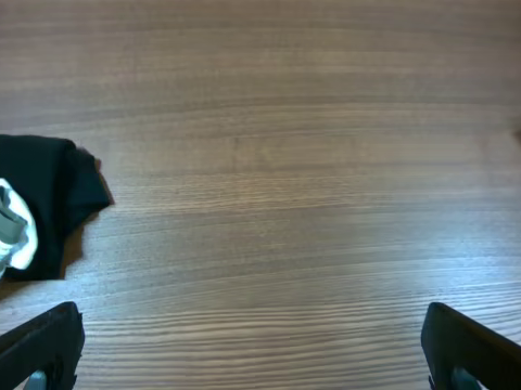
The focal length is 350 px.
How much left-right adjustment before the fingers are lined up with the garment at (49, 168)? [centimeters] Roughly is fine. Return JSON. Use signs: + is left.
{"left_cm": 22}
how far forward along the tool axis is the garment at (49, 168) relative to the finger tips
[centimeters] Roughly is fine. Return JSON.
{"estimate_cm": 28}
